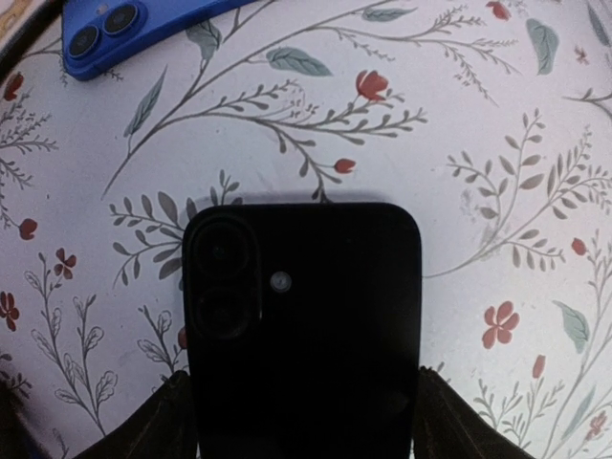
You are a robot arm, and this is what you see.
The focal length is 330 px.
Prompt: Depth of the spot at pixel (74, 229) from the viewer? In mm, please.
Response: 100 mm

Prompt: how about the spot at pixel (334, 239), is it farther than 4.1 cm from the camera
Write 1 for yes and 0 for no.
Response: 1

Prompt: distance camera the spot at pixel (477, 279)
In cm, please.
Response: 9.7 cm

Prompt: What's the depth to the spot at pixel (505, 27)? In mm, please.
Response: 103 mm

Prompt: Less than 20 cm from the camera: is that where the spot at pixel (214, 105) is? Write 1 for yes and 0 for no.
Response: 1

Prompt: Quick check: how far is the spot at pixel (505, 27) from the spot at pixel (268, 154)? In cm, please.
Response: 11.5 cm

